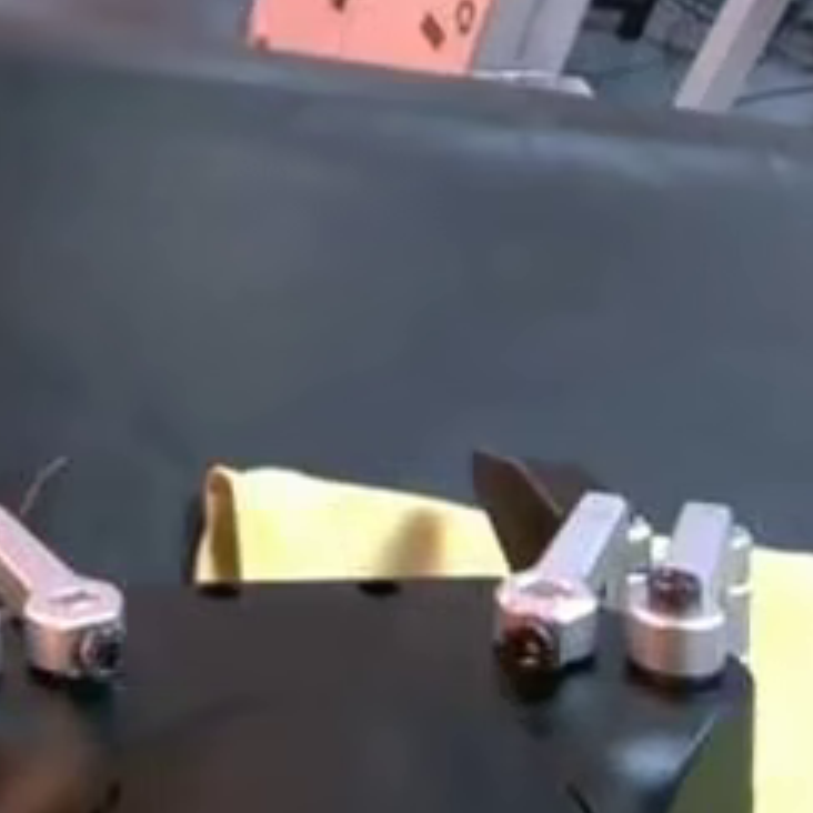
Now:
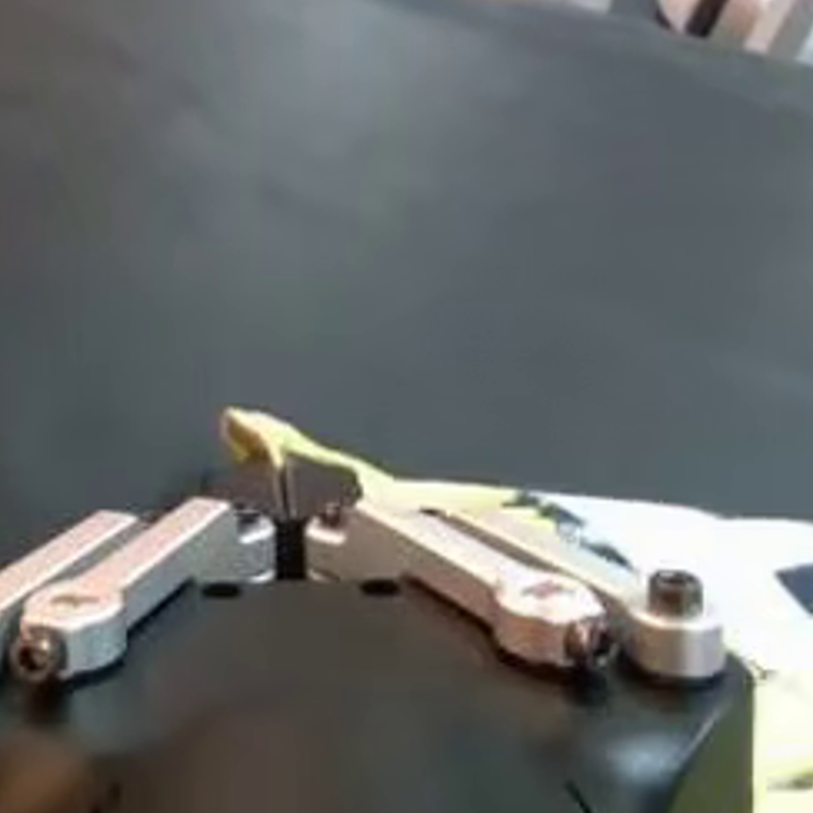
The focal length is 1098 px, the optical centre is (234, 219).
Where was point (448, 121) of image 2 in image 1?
[542, 385]
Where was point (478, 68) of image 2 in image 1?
[559, 259]
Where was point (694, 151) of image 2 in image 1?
out of view
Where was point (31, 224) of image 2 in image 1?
out of view
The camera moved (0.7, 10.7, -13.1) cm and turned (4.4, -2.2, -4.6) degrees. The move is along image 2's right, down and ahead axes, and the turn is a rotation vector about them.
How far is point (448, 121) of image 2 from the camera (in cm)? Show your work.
Same point in image 1: (542, 385)
Lens distortion: small
With the camera's turn undone = (542, 385) rotated by (-4.4, 2.2, 4.6) degrees = (575, 502)
Parallax in y = 502 − 121 = 381 px
Pixels from centre = 502 − 219 = 283 px
Depth = (focal length × move down − pixels from centre × move ahead) ÷ parallax = (1098 × 10.7 − 283 × (-13.1)) ÷ 381 = (11748.6 − (-3707.3)) ÷ 381 = 15455.9 ÷ 381 = 40.6 cm
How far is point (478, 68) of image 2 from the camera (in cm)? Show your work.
Same point in image 1: (559, 259)
Lens distortion: small
With the camera's turn undone = (559, 259) rotated by (-4.4, 2.2, 4.6) degrees = (600, 373)
Parallax in y = 373 − 68 = 305 px
Pixels from centre = 373 − 219 = 154 px
Depth = (focal length × move down − pixels from centre × move ahead) ÷ parallax = (1098 × 10.7 − 154 × (-13.1)) ÷ 305 = (11748.6 − (-2017.4)) ÷ 305 = 13766 ÷ 305 = 45.1 cm
